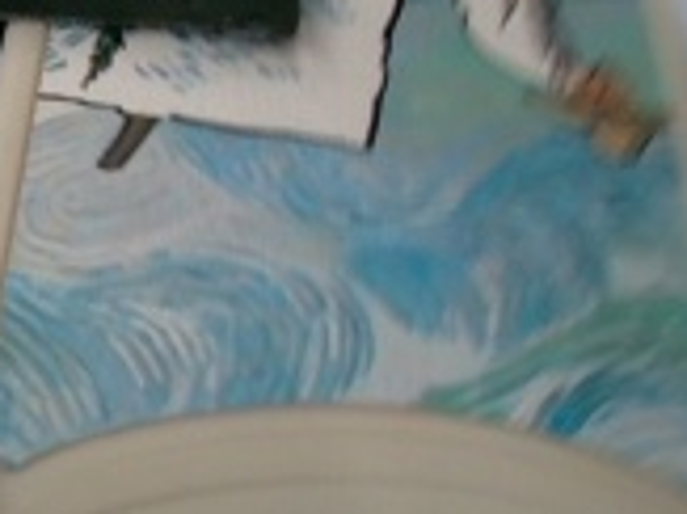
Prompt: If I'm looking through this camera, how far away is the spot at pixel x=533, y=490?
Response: ~7.0 cm

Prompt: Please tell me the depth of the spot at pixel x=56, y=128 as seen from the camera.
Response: ~8.2 cm

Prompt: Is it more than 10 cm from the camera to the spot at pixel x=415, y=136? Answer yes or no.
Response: No

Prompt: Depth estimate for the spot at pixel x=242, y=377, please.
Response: ~7.2 cm

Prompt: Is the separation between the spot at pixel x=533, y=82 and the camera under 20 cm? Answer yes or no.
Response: Yes

